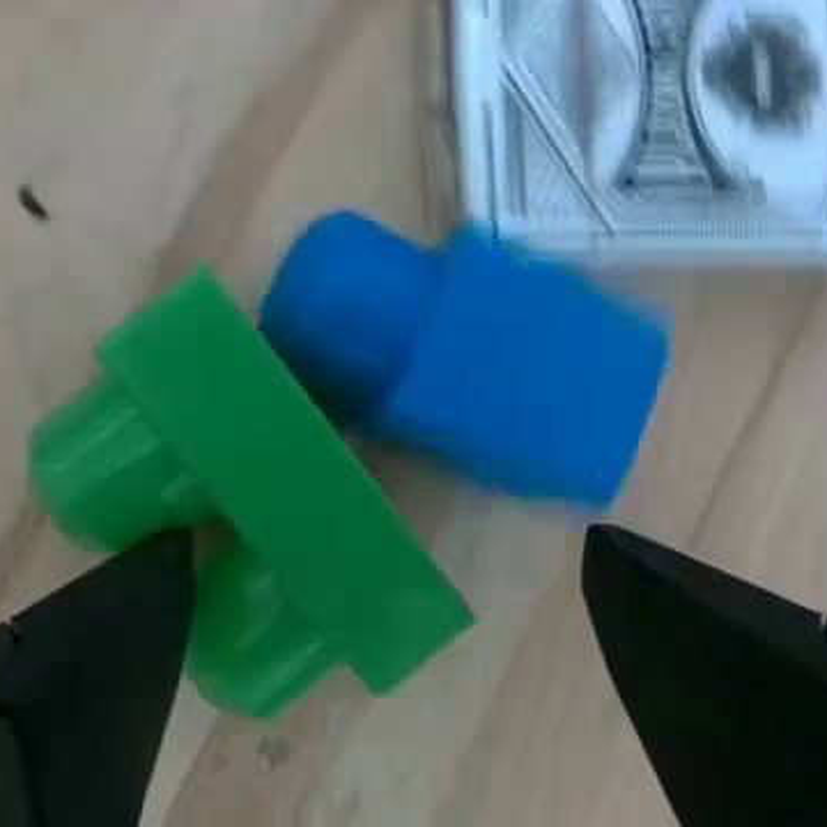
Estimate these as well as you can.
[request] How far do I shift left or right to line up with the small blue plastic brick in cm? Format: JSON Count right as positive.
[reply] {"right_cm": 1}
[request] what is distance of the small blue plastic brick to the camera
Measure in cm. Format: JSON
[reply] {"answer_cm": 10}
